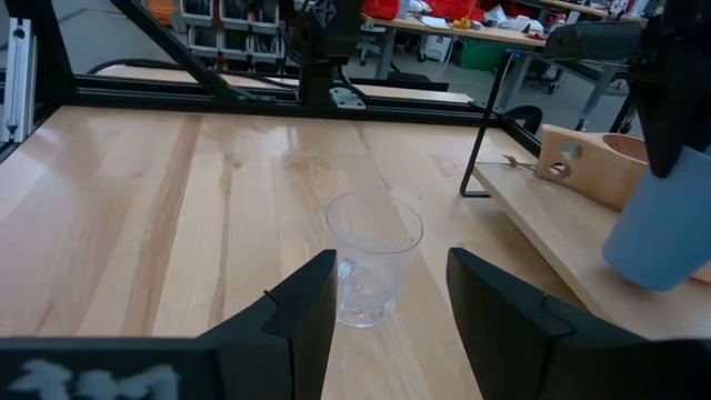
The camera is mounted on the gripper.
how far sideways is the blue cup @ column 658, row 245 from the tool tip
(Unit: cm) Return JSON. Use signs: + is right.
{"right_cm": 22.2}
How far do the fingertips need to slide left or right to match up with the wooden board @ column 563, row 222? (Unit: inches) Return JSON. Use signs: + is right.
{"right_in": 8.0}
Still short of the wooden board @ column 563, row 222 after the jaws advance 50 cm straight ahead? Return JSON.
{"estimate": false}
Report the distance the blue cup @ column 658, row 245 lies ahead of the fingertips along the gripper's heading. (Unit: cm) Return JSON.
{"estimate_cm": 15.0}
